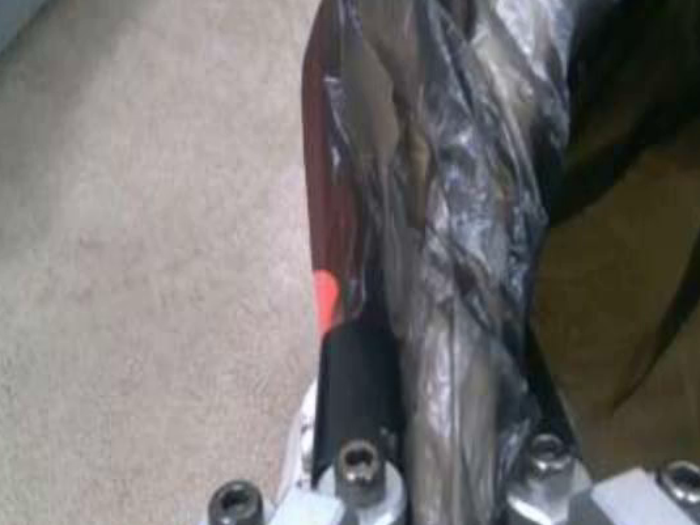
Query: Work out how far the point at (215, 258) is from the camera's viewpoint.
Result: That's 55.6 centimetres.
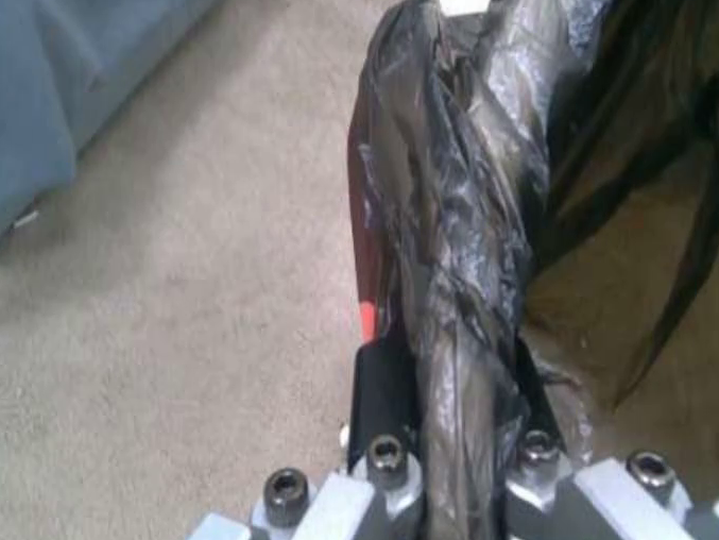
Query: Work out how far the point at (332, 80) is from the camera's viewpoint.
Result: That's 73.2 centimetres.
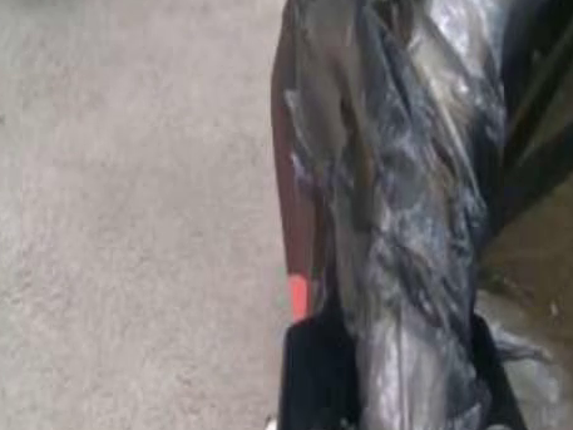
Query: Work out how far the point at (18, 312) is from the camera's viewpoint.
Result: That's 43.4 centimetres.
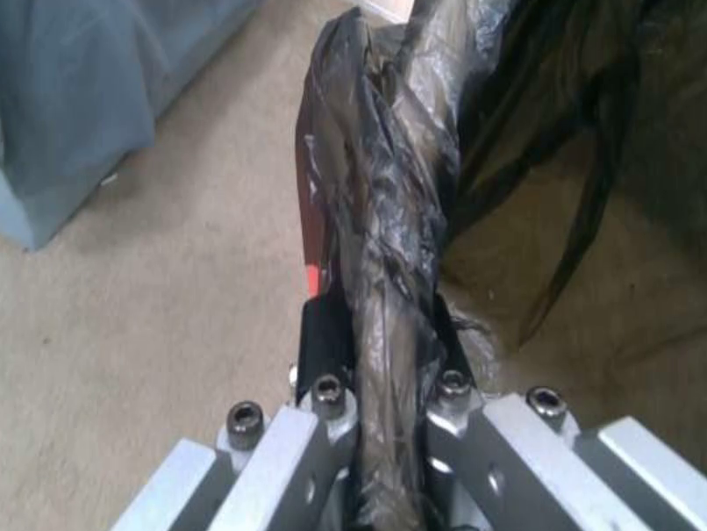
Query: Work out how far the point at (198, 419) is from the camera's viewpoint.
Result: That's 45.2 centimetres.
